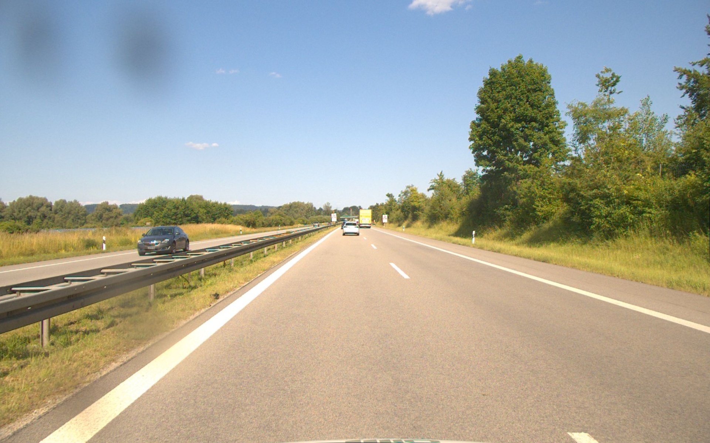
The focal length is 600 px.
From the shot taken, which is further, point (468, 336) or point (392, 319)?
point (392, 319)

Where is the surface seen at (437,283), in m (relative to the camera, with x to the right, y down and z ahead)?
(1.87, 1.54, 14.62)

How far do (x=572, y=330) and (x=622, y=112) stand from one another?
2467 centimetres

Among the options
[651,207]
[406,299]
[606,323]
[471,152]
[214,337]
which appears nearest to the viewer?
[214,337]

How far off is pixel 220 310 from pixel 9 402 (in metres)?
5.00

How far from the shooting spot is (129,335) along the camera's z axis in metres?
7.60

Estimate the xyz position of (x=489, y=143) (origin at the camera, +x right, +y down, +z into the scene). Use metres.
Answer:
(9.99, -5.50, 46.48)

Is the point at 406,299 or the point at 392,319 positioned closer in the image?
the point at 392,319

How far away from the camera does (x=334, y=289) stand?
13259mm

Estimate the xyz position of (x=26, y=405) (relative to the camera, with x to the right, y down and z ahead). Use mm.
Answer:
(-2701, 1445, 4824)

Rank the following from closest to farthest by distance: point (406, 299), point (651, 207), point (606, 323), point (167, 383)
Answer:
1. point (167, 383)
2. point (606, 323)
3. point (406, 299)
4. point (651, 207)

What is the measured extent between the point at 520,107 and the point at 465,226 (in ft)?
61.1

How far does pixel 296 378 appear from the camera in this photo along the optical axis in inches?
231

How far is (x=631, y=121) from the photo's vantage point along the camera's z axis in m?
30.3

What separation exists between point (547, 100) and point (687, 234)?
80.3 feet

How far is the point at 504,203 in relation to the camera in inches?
1902

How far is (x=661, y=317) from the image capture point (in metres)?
9.72

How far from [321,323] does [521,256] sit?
18.7 metres

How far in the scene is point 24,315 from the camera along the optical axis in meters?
6.04

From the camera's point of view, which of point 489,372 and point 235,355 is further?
point 235,355

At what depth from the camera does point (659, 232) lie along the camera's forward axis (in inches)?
941

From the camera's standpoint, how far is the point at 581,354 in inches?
274

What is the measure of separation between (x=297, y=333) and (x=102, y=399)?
3298 mm
